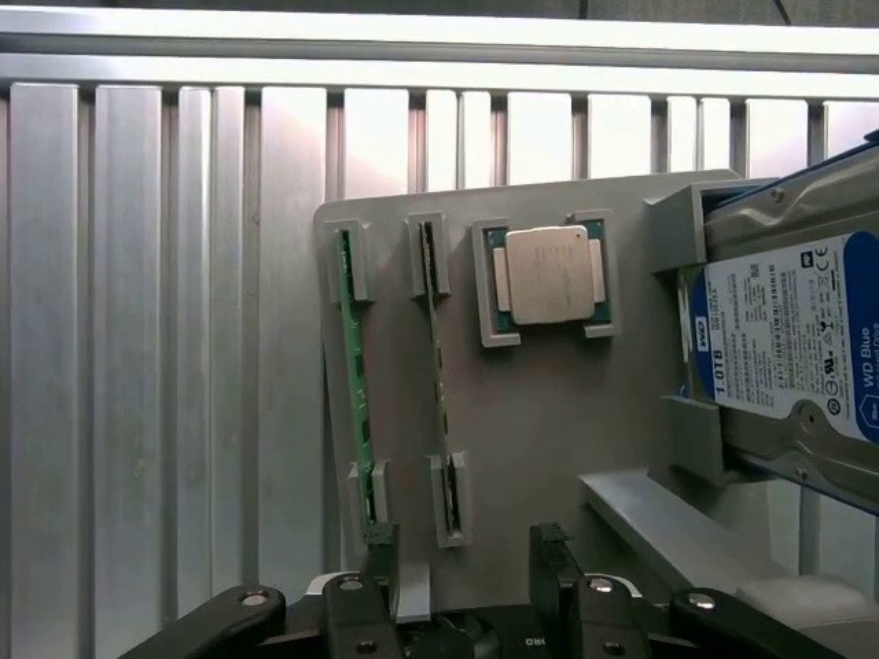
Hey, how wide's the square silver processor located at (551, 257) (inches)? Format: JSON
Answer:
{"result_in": 1.5}
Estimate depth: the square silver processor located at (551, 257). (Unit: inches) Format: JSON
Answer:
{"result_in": 9.6}
